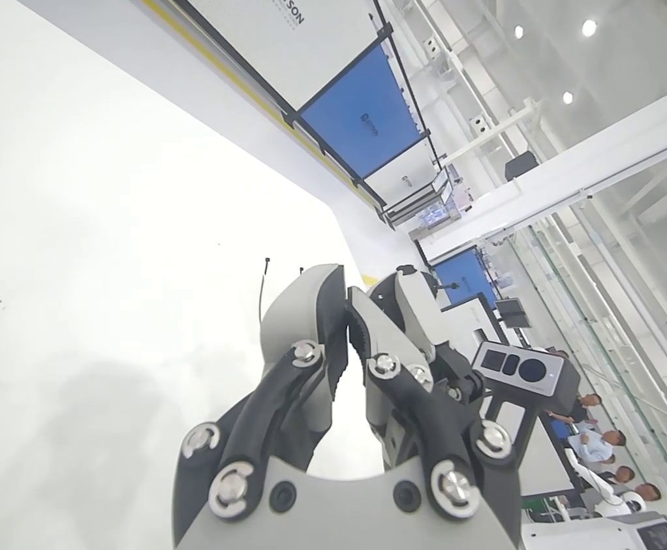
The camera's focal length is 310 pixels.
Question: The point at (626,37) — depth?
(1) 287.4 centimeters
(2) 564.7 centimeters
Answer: (1)

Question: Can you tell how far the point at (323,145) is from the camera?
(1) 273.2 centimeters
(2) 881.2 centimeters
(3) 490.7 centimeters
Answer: (1)

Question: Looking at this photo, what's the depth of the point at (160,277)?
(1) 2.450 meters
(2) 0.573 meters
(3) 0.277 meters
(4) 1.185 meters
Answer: (3)

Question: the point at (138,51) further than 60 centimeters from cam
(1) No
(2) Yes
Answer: (2)

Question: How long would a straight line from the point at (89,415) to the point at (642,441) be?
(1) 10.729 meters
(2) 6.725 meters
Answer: (2)

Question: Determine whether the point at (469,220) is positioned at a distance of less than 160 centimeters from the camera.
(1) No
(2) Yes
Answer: (1)

